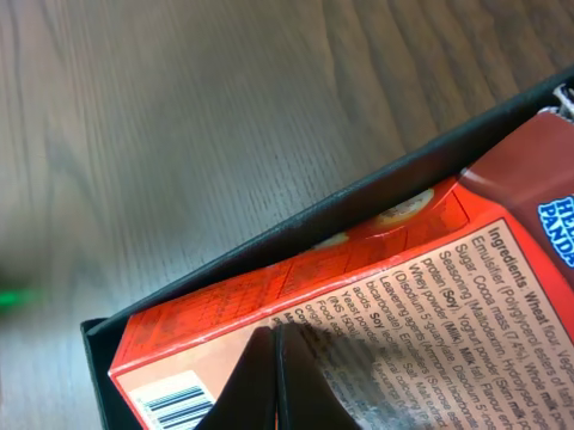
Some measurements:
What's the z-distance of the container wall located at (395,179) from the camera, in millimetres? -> 96 mm
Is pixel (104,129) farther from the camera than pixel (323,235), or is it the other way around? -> pixel (104,129)
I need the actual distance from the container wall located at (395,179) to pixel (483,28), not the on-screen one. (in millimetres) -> 112 mm
